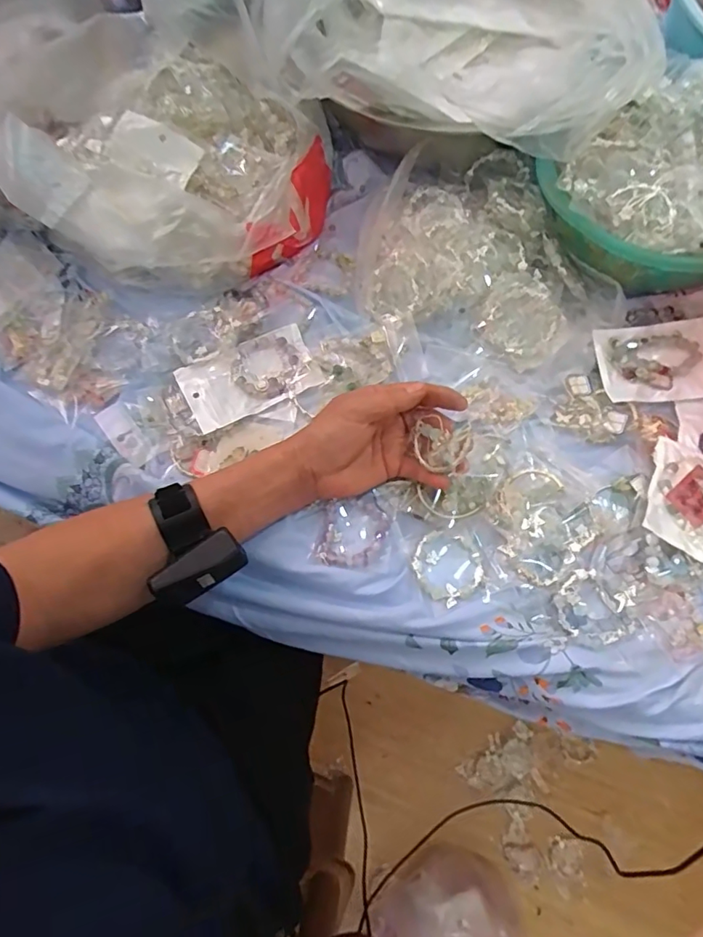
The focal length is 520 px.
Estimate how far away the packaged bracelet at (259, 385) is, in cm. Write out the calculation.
Edge pixels: (187, 404), (310, 353)
Actual span: about 12.5 cm
Span in pixels = sqrt((310 - 187)^2 + (404 - 353)^2) = 133 px
Distance from the camera = focal length * actual span / span in pixels = 520 * 12.5 / 133 = 48.9 cm
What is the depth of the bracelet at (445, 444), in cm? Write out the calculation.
Edge pixels: (412, 443), (472, 443)
Actual span: about 4.8 cm
Span in pixels = 472 - 412 = 60 px
Distance from the camera = focal length * actual span / span in pixels = 520 * 4.8 / 60 = 41.6 cm
